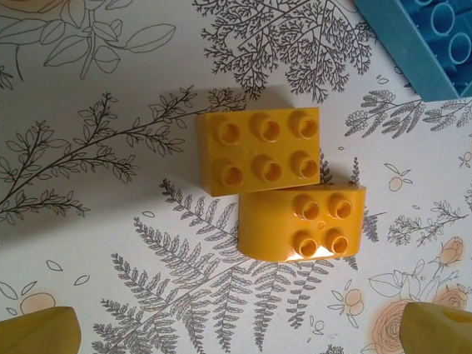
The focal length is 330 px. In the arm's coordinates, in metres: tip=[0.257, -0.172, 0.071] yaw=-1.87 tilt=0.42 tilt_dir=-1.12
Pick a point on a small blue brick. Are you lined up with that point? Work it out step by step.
Small blue brick: pixel (440, 42)
Where the gripper would land: (198, 256)
Gap right in the picture ≈ 0.110 m
Gap up in the picture ≈ 0.095 m
Picture right, in the arm's axes = (cos(yaw), sin(yaw)) = (cos(-1.87), sin(-1.87)) = (-0.295, -0.956)
Picture up, in the arm's axes = (-sin(yaw), cos(yaw)) = (0.956, -0.295)
Move = gap right × picture right + gap up × picture up = 0.110 × (-0.295, -0.956) + 0.095 × (0.956, -0.295) = (0.058, -0.133) m
Goal = tip + move = (0.257, -0.172) + (0.058, -0.133) = (0.315, -0.305) m
Length of the move = √(0.058² + (-0.133)²) = 0.145 m
Lined up (within 0.02 m)? 0.145 ≥ 0.02, so no
